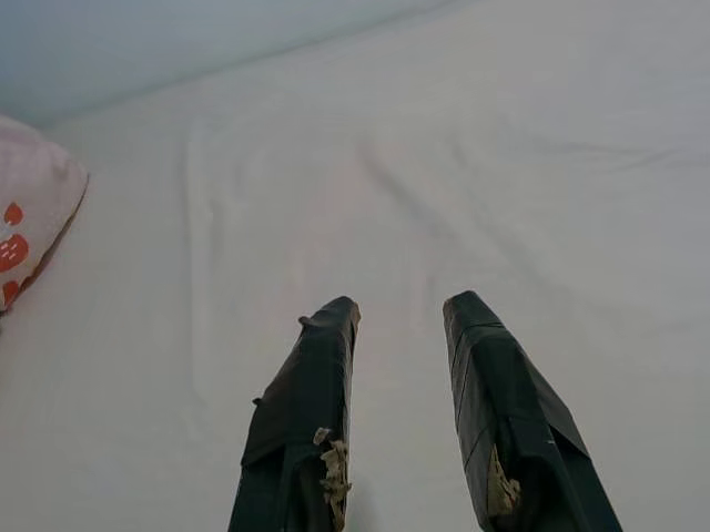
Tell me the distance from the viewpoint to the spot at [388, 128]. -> roughly 46.8 cm
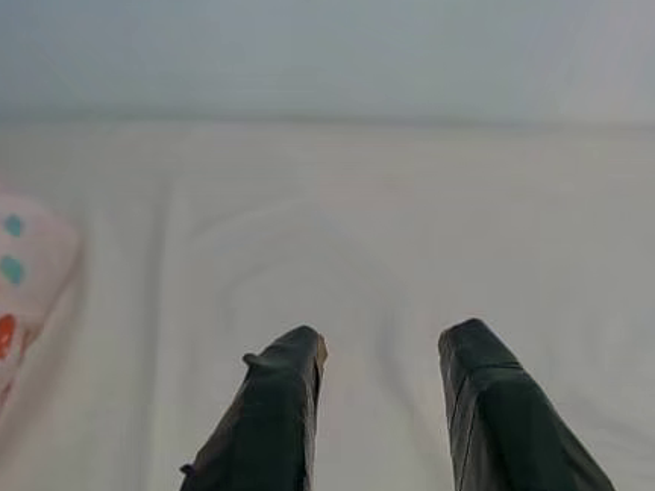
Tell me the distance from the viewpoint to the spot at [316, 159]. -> roughly 81.4 cm
